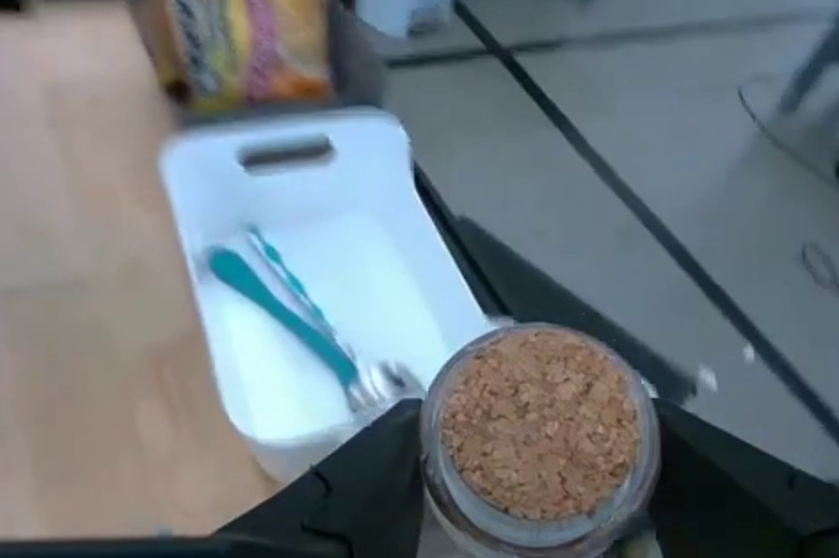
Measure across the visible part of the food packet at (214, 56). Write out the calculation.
Real size ≈ 12.5 cm
Opposite edges: (151, 56), (327, 56)
Size in the image = 327 − 151 = 176 px
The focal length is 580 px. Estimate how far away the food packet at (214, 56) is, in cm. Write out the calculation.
Distance = focal length × real size ÷ size in the image = 580 × 12.5 ÷ 176 = 41.2 cm
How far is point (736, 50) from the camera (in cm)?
261.0
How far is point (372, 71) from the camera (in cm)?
39.7
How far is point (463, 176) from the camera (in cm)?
175.3
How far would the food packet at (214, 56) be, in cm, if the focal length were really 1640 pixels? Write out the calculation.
Distance = focal length × real size ÷ size in the image = 1640 × 12.5 ÷ 176 = 116.5 cm
